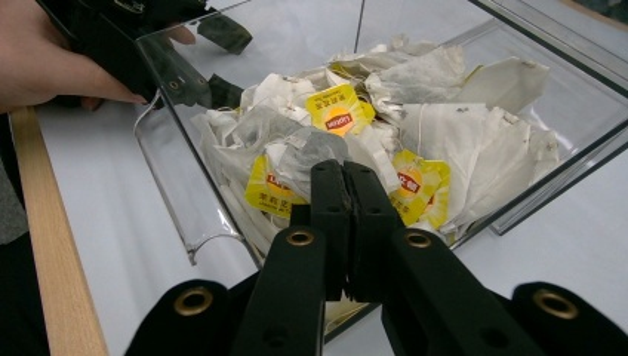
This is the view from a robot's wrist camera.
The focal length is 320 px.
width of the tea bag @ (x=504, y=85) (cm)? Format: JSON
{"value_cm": 2.4}
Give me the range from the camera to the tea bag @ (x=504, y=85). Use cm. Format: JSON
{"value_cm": 15.4}
